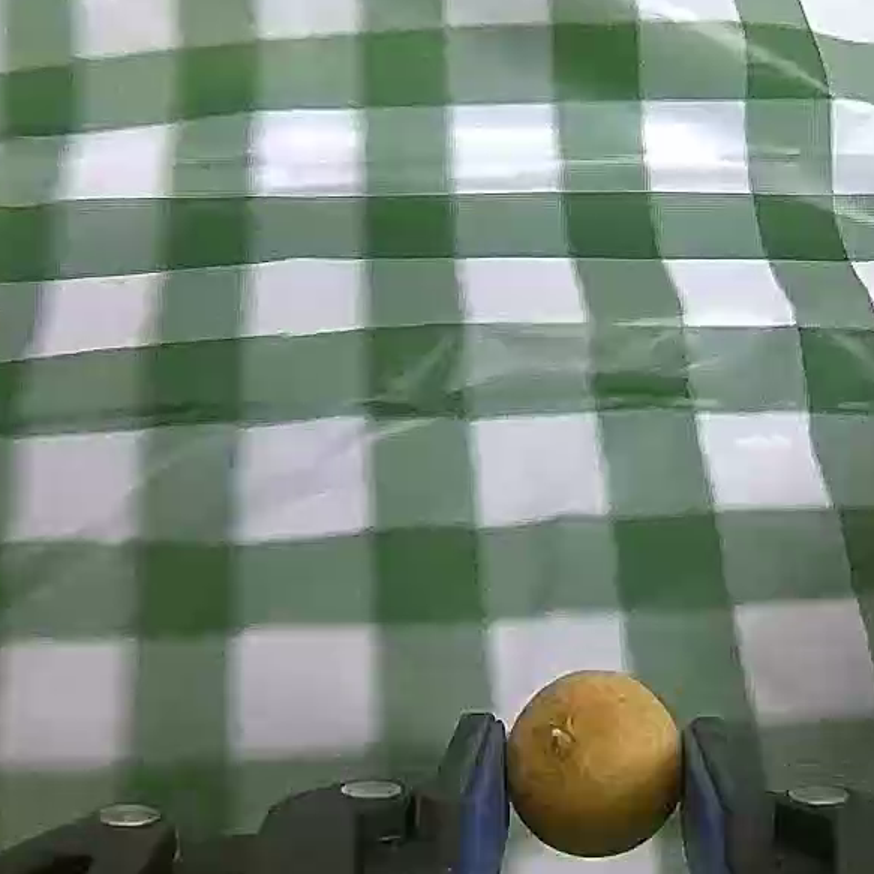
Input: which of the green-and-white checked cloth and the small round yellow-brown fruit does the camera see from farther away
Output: the green-and-white checked cloth
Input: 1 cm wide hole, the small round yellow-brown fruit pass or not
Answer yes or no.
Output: no
